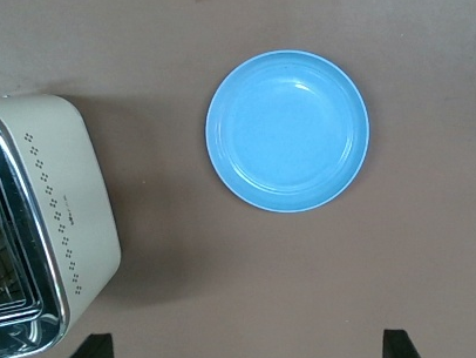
[request] From this photo, how wide is the blue plate? Roughly is fine. Don't use digits.
[reply] Twenty centimetres.
[request] What's the camera's distance to the toaster? Roughly is fine. Don't use digits.
[reply] Forty centimetres.
[request] From the camera, how far is the blue plate? Roughly is fine. Don't use digits.
[reply] Fifty-seven centimetres.
